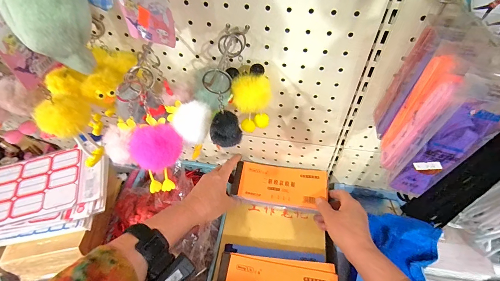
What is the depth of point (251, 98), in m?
0.359
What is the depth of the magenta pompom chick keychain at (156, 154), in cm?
32.4
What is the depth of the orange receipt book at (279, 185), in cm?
51.0
